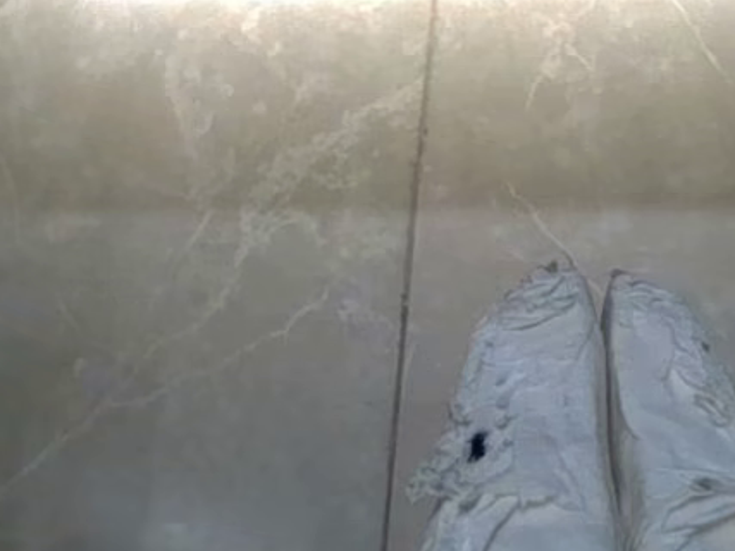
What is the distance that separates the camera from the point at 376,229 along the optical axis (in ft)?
2.557

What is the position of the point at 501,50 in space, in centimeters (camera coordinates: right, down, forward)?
(9.9, -16.0, 81.9)

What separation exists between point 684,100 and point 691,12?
0.074 meters

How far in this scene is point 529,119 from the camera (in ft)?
2.595

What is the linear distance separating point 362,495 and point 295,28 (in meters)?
0.363

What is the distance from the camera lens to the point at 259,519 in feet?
2.325

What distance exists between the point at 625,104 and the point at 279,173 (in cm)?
24.8

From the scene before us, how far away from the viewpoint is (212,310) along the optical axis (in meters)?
0.779

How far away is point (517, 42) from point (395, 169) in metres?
0.132

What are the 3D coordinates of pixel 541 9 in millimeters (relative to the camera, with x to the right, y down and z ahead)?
(128, -192, 827)

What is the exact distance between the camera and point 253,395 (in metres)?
0.746

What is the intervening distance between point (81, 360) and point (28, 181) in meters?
0.153

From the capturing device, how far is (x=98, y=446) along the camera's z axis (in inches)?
29.67

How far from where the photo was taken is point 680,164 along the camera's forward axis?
75.2 centimetres

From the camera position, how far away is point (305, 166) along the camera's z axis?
32.00 inches

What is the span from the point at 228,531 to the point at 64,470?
0.121 meters

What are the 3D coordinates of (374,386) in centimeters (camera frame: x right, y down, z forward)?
(0.6, 7.3, 73.0)

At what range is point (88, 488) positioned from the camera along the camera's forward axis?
74.3 cm
